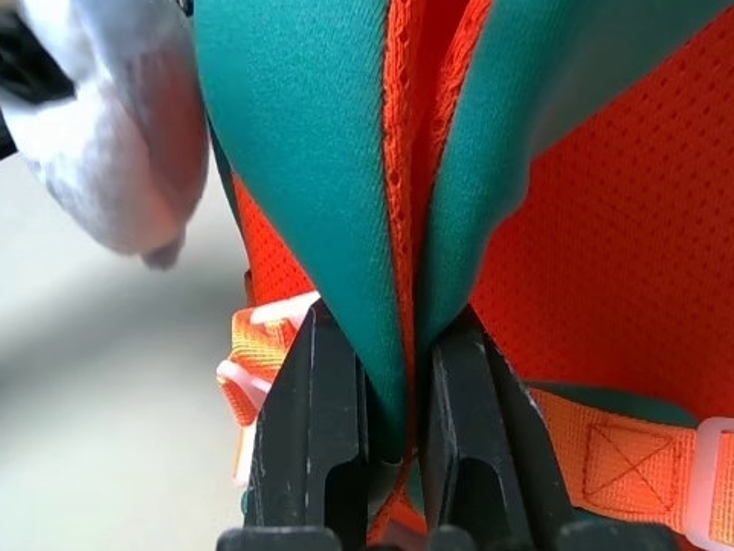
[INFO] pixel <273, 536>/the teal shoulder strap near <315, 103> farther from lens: The teal shoulder strap near <315, 103>.
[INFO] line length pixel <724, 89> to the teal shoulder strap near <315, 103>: 3.8 inches.
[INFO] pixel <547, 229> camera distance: 6.2 inches.
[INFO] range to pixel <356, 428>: 3.4 inches.
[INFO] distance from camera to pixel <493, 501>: 3.1 inches.
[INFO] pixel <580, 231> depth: 6.1 inches.
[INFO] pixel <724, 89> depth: 5.2 inches.
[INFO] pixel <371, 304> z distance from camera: 3.7 inches.
